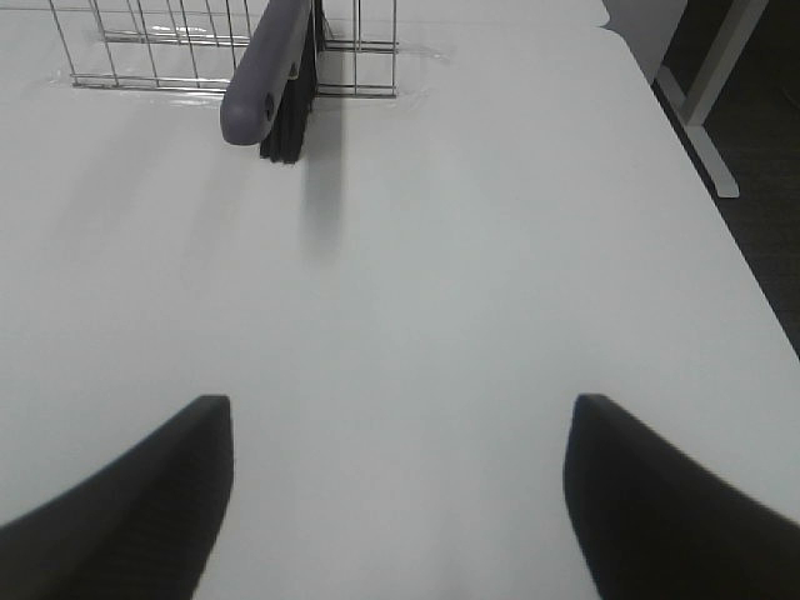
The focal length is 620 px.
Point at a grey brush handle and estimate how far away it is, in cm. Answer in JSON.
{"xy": [270, 59], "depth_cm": 39.5}
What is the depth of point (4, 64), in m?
0.583
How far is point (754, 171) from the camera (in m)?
1.548
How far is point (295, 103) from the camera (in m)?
0.501
